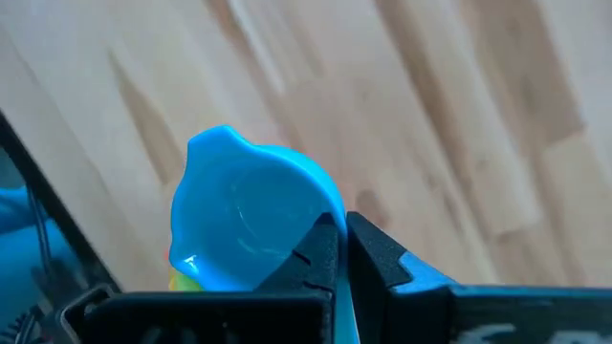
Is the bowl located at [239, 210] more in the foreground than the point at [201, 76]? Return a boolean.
true
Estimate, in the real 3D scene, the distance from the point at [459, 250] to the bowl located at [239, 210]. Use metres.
0.188 metres
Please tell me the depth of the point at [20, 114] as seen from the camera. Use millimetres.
269 millimetres
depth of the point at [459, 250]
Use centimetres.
23.7 centimetres
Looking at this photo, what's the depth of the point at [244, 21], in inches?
8.7 inches
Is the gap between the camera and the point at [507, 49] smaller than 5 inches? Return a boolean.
false
